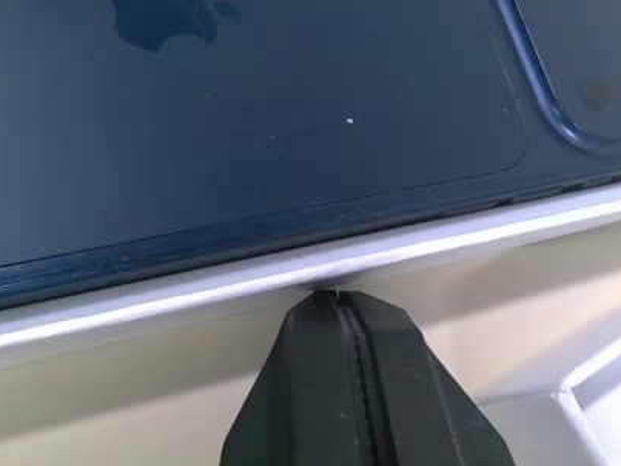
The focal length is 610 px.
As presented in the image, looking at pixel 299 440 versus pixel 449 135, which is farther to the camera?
pixel 449 135

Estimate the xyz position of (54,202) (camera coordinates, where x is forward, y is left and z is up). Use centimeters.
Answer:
(8.1, 3.5, 0.4)

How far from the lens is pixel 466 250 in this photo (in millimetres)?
113

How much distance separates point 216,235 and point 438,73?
50 mm

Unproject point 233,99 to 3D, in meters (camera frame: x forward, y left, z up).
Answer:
(0.093, 0.012, 0.020)

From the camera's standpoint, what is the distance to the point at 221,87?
93mm

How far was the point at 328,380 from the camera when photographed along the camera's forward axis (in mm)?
69

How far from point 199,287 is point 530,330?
3.32 inches

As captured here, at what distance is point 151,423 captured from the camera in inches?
4.19

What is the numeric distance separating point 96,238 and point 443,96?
2.45 inches

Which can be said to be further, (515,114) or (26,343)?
(515,114)

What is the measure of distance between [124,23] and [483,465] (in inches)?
3.09

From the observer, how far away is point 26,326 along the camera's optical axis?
79 millimetres

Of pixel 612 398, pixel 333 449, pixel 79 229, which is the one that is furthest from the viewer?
pixel 612 398

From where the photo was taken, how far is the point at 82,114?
86mm

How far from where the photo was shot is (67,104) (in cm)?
8.6

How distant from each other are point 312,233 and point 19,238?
0.133ft

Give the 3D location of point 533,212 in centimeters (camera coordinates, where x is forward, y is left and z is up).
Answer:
(11.0, -4.0, 0.4)

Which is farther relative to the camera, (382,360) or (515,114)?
(515,114)

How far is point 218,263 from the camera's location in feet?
0.291

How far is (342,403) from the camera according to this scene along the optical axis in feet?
0.217

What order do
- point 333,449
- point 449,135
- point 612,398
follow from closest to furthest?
1. point 333,449
2. point 449,135
3. point 612,398

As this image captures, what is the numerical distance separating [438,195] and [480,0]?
0.139 ft
